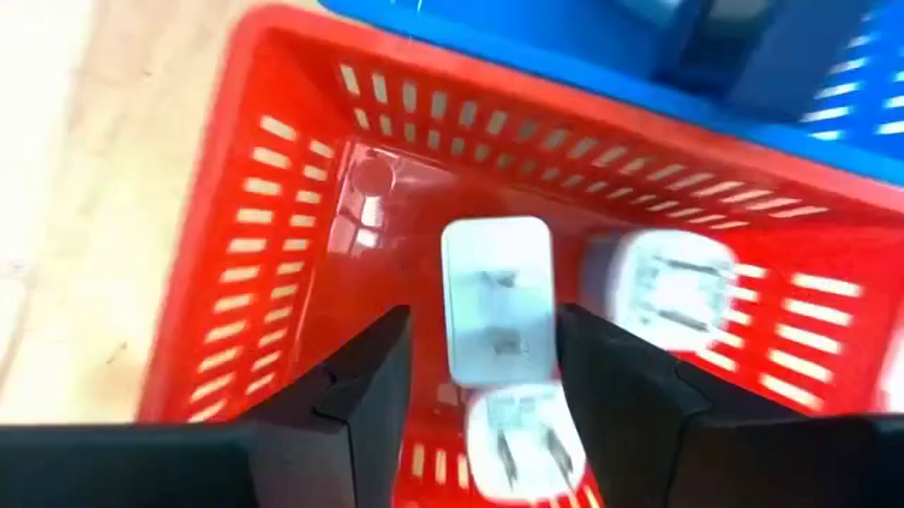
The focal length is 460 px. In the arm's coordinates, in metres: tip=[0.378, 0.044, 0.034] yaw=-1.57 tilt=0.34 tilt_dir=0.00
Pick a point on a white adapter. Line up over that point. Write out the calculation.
White adapter: at (493, 288)
Spot straight below the gripper: (494, 327)
Offset right in the picture ≈ -0.001 m
Offset up in the picture ≈ 0.010 m
Picture right, in the arm's axes = (cos(yaw), sin(yaw)) = (cos(-1.57), sin(-1.57)) = (0.001, -1.000)
Picture up, in the arm's axes = (-sin(yaw), cos(yaw)) = (1.000, 0.001)
Move = offset right * picture right + offset up * picture up = -0.001 * (0.001, -1.000) + 0.010 * (1.000, 0.001) = (0.010, 0.001) m
Target = tip + move = (0.378, 0.044) + (0.010, 0.001) = (0.388, 0.045) m
Length of the move = sqrt(0.010^2 + 0.001^2) = 0.010 m
Lined up already (within 0.02 m)? 0.010 < 0.02, so yes
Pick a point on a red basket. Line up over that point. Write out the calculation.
Red basket: at (269, 212)
Spot straight below the gripper: (494, 327)
Offset right in the picture ≈ -0.055 m
Offset up in the picture ≈ 0.027 m
Picture right, in the arm's axes = (cos(yaw), sin(yaw)) = (cos(-1.57), sin(-1.57)) = (0.001, -1.000)
Picture up, in the arm's axes = (-sin(yaw), cos(yaw)) = (1.000, 0.001)
Move = offset right * picture right + offset up * picture up = -0.055 * (0.001, -1.000) + 0.027 * (1.000, 0.001) = (0.027, 0.055) m
Target = tip + move = (0.378, 0.044) + (0.027, 0.055) = (0.405, 0.099) m
Length of the move = sqrt(0.027^2 + 0.055^2) = 0.061 m
Lined up already (within 0.02 m)? 0.061 >= 0.02, so no
